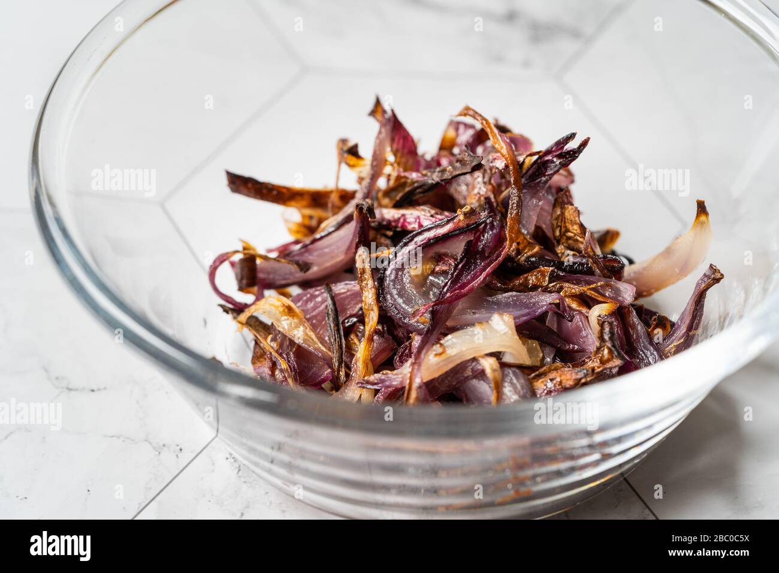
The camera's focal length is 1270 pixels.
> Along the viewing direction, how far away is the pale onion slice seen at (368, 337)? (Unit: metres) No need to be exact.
The depth is 0.31m.
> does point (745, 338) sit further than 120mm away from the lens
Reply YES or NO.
YES
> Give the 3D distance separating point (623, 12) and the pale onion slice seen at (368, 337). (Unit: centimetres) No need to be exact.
That's roughly 18cm.
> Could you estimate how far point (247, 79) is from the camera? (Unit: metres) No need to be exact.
I'd estimate 0.42m.
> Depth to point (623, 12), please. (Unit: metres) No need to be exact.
It's about 0.43m away.
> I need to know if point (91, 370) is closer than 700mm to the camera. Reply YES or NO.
YES
